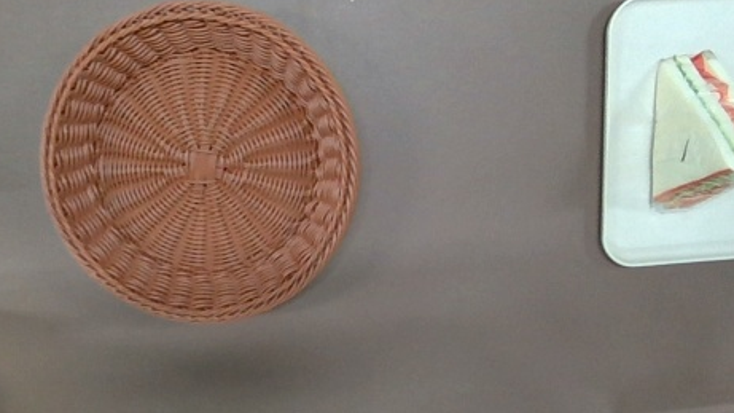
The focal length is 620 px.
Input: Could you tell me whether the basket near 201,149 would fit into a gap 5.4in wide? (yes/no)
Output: no
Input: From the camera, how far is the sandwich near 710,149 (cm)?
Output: around 53.2cm
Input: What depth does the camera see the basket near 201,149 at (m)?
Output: around 0.604m
